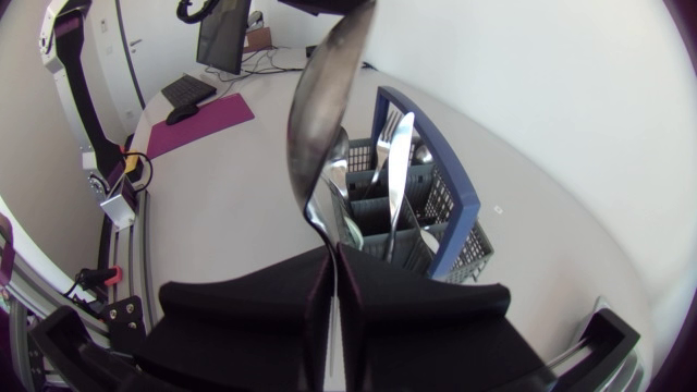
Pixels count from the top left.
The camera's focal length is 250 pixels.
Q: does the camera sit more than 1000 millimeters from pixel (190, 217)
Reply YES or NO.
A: NO
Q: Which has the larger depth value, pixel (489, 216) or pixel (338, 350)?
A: pixel (489, 216)
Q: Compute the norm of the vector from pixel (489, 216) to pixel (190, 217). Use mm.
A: 562 millimeters
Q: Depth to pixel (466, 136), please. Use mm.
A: 597 millimeters
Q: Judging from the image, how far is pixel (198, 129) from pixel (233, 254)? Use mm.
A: 463 millimeters
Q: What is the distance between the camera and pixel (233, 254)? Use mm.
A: 353 millimeters
